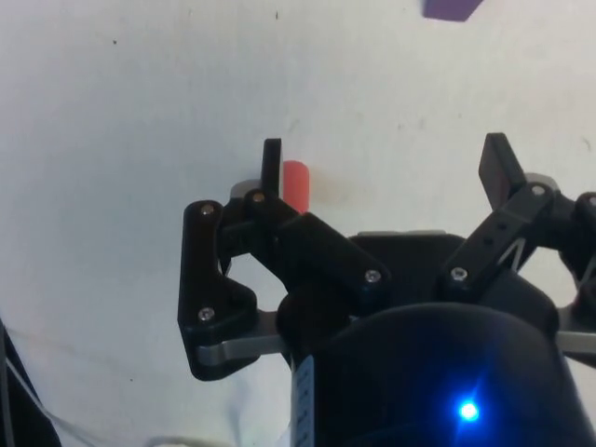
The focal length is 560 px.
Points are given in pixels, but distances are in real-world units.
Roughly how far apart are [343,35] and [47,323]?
428 millimetres

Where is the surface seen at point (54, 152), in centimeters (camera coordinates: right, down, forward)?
(-19.6, -6.5, 45.6)

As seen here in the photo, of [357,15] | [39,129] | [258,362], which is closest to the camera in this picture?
[357,15]

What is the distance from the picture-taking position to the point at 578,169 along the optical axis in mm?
459

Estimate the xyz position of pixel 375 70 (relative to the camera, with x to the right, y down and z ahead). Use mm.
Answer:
(54, -116, 405)

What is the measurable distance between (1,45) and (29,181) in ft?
0.389

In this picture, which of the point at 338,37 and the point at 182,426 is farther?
the point at 182,426

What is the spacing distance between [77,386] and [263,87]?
0.455 metres

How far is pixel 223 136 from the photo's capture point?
44.3 centimetres

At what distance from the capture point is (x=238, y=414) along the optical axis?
0.713 meters

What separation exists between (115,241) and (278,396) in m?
0.289

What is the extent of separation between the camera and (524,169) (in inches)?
18.10

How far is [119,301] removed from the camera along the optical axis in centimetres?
57.4

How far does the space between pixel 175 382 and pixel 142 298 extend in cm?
14.6

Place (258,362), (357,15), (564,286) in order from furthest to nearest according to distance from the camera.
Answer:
(258,362) > (564,286) > (357,15)

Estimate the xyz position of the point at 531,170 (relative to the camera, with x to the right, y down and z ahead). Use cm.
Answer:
(18.7, -5.1, 46.0)

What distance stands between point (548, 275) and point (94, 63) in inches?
17.15

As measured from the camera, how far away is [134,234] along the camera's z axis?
0.513 meters

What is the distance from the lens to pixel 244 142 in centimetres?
44.6

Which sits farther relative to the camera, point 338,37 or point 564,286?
point 564,286

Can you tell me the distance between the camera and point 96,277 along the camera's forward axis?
21.71 inches

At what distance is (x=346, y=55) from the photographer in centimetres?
39.8

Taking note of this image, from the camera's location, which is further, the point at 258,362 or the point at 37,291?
the point at 258,362
